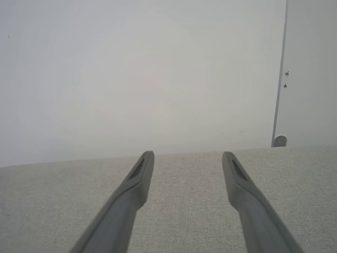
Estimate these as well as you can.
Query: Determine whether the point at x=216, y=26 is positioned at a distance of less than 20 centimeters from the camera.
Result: no
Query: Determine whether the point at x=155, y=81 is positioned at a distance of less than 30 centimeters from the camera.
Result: no
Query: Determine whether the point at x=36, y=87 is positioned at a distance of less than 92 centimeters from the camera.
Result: yes
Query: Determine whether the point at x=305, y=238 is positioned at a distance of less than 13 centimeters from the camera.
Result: no
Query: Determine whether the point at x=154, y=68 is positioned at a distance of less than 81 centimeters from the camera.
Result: yes
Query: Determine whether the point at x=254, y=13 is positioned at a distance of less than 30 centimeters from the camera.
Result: no
